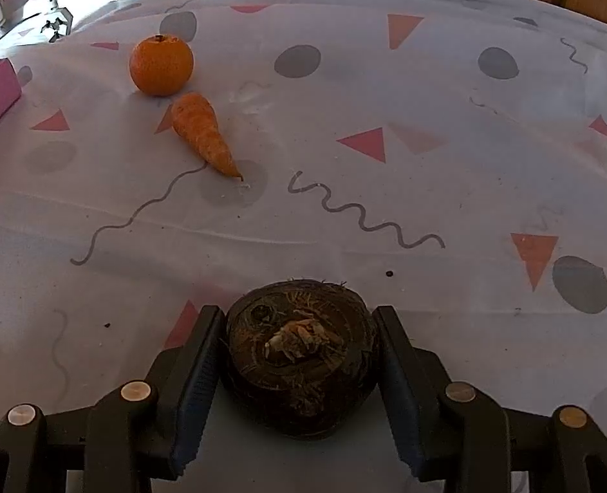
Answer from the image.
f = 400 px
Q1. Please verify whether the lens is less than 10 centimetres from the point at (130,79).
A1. No

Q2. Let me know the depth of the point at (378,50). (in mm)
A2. 232 millimetres

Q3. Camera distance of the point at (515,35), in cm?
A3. 22.4 centimetres

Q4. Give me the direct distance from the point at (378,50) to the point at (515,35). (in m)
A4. 0.106 metres

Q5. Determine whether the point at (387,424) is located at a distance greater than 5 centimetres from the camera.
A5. Yes

